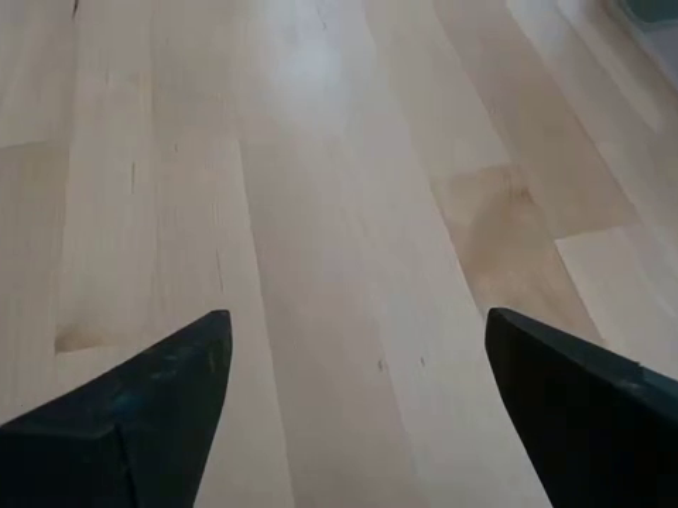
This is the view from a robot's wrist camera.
The distance from the camera to the spot at (352,48) is 292 mm.
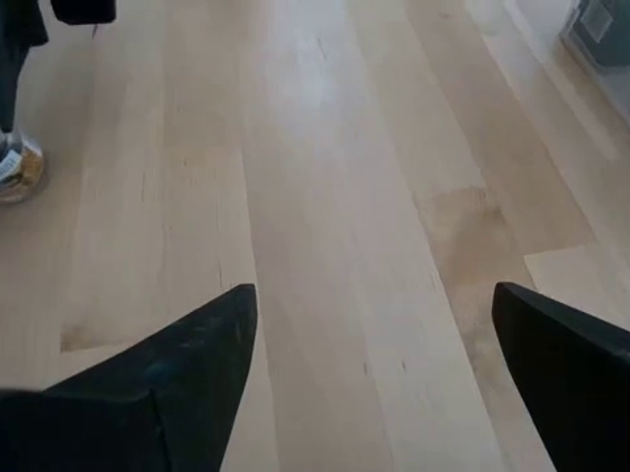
The distance from the camera to the spot at (494,131) is 272 mm.
